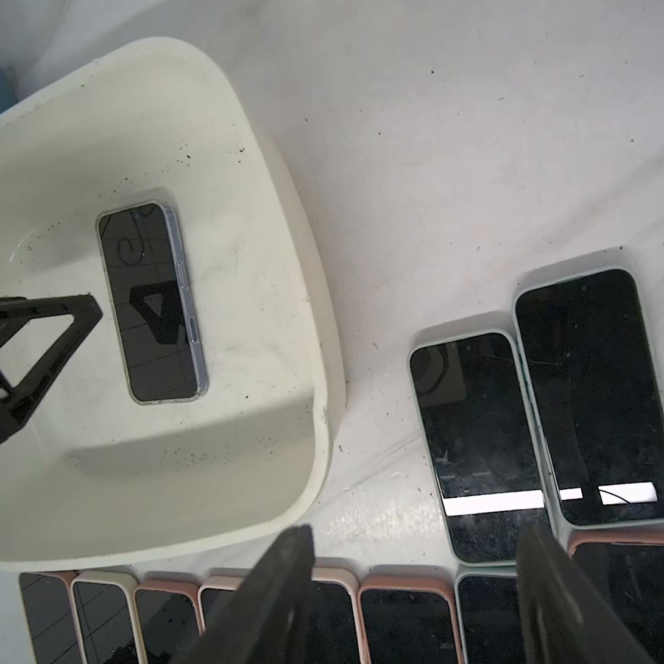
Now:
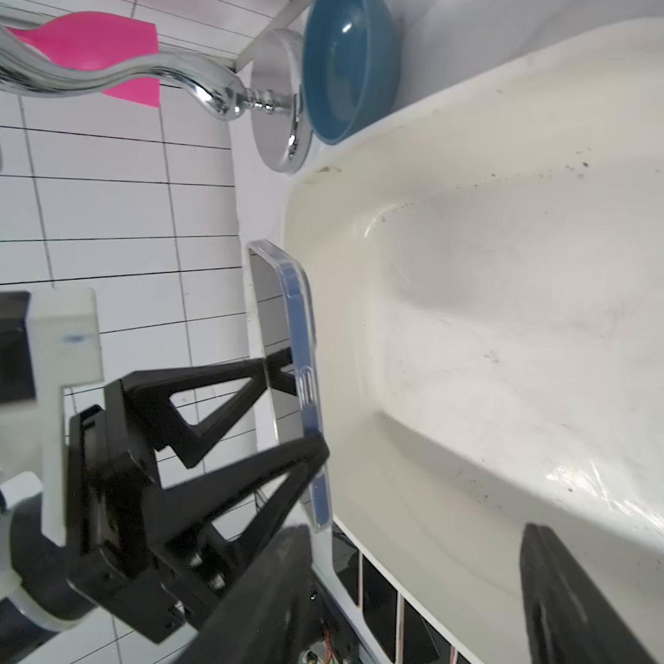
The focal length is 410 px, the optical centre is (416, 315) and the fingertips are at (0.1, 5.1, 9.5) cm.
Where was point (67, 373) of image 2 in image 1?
out of view
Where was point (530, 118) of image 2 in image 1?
[129, 119]
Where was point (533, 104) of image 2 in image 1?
[120, 101]
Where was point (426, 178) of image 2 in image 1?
[65, 192]
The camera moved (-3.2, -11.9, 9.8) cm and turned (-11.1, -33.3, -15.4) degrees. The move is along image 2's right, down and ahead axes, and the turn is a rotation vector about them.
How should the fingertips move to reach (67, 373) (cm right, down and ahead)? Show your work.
Same point in image 1: out of view, so can't triangulate
Estimated depth ≈ 14.7 cm
Right of the camera ≈ -12.5 cm
Down from the camera ≈ 1.9 cm
From the fingertips = (right, down, depth) - fingertips = (-12.5, 1.9, 14.7) - (0.1, 5.1, 9.5) = (-12.6, -3.2, 5.2) cm
Would the fingertips close on that exact spot? no
